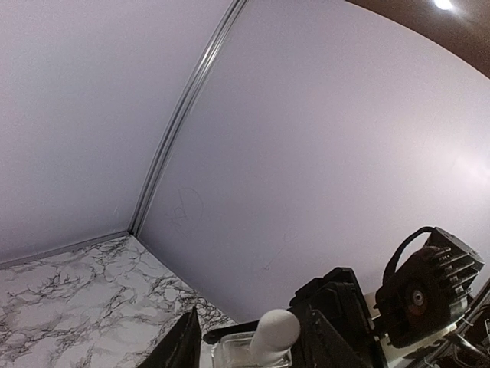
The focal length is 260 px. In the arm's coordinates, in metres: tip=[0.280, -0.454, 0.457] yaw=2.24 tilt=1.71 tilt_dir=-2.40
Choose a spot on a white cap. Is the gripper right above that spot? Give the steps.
White cap: pixel (276, 333)
Going straight down, the gripper lands at: (252, 323)
Offset right in the image ≈ 0.006 m
Offset up in the image ≈ -0.009 m
Image right, in the arm's axes = (cos(yaw), sin(yaw)) = (cos(2.24), sin(2.24)) = (-0.620, 0.784)
Image up, in the arm's axes = (-sin(yaw), cos(yaw)) = (-0.784, -0.620)
Move = offset right · image right + offset up · image up = 0.006 · (-0.620, 0.784) + (-0.009) · (-0.784, -0.620) = (0.003, 0.010) m
Target = tip + move = (0.280, -0.454) + (0.003, 0.010) = (0.283, -0.444) m
Length of the move = √(0.003² + 0.010²) = 0.010 m
Lined up (within 0.02 m)? 0.010 < 0.02, so yes
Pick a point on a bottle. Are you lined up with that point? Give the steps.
Bottle: pixel (264, 348)
Going straight down, the gripper lands at: (252, 323)
Offset right in the image ≈ 0.007 m
Offset up in the image ≈ -0.007 m
Image right, in the arm's axes = (cos(yaw), sin(yaw)) = (cos(2.24), sin(2.24)) = (-0.620, 0.784)
Image up, in the arm's axes = (-sin(yaw), cos(yaw)) = (-0.784, -0.620)
Move = offset right · image right + offset up · image up = 0.007 · (-0.620, 0.784) + (-0.007) · (-0.784, -0.620) = (0.001, 0.010) m
Target = tip + move = (0.280, -0.454) + (0.001, 0.010) = (0.281, -0.444) m
Length of the move = √(0.001² + 0.010²) = 0.010 m
Lined up (within 0.02 m)? 0.010 < 0.02, so yes
